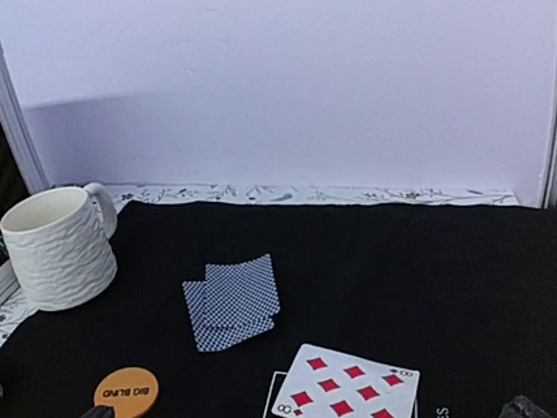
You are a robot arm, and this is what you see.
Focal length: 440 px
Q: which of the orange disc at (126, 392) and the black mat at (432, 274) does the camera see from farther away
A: black mat
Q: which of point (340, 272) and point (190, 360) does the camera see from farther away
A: point (340, 272)
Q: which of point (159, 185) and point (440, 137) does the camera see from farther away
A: point (159, 185)
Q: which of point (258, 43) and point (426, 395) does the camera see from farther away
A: point (258, 43)
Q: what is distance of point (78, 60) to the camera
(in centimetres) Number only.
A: 54.5
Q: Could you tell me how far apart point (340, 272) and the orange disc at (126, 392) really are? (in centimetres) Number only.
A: 20.4
